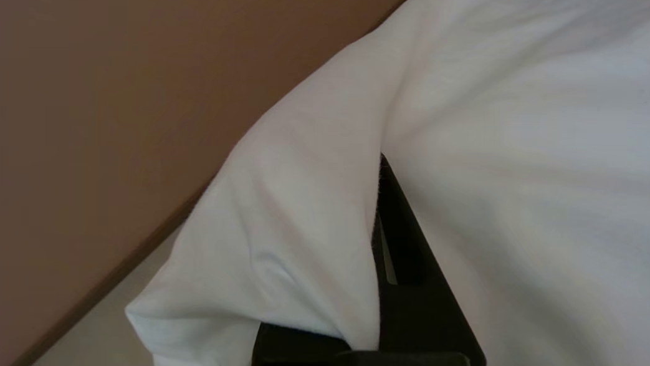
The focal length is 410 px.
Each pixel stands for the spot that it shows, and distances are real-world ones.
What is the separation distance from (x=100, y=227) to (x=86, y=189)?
11.6 centimetres

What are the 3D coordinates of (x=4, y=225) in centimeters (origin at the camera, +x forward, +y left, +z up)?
(74.9, 62.0, -8.2)

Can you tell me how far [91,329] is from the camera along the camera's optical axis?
990 mm

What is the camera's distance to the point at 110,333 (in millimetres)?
972

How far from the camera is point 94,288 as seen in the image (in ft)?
3.246

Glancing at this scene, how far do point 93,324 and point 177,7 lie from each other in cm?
79.3

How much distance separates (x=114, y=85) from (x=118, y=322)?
580mm

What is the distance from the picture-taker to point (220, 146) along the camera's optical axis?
3.406ft

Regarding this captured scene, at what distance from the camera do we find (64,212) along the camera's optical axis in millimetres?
825

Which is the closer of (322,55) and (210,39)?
(210,39)

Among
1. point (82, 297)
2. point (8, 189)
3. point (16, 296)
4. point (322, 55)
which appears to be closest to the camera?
point (8, 189)

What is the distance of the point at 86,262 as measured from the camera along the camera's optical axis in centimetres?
93.2

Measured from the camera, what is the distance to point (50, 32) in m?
0.648

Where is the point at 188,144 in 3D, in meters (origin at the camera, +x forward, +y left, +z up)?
(0.971, 0.334, 0.093)

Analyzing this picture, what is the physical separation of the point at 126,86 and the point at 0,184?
0.287 meters

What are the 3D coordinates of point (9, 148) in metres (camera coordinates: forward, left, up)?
(0.687, 0.561, 0.062)

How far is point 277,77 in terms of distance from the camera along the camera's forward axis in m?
1.063

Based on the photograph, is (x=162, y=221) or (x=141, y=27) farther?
(x=162, y=221)

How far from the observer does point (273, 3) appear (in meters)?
0.943

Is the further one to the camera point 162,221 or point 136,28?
point 162,221

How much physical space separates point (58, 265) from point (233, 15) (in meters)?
0.685

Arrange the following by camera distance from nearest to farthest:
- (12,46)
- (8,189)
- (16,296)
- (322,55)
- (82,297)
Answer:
(12,46), (8,189), (16,296), (82,297), (322,55)

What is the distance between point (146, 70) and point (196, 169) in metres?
0.300
